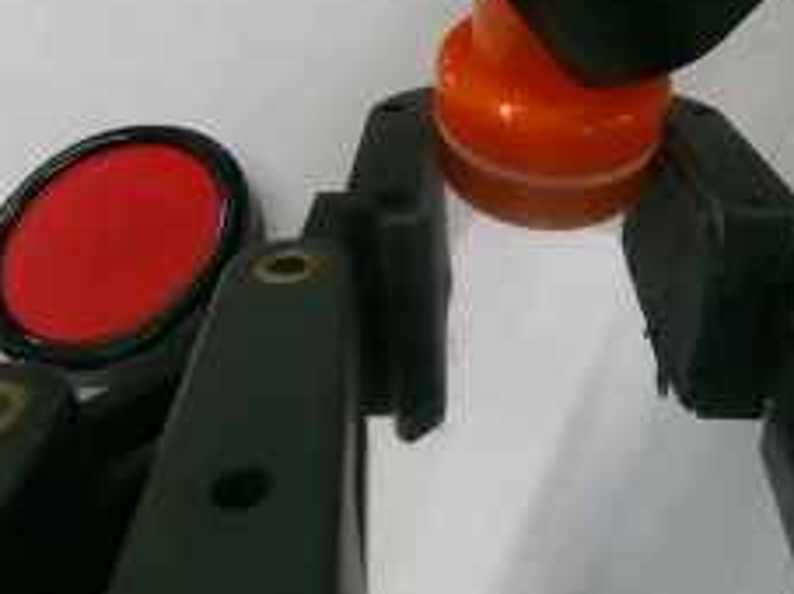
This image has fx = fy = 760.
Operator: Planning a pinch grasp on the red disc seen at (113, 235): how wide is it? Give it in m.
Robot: 0.056 m
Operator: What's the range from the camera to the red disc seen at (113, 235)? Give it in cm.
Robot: 18.4 cm
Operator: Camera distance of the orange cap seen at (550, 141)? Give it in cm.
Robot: 8.1 cm
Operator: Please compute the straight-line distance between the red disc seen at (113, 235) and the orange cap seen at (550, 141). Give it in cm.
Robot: 14.3 cm
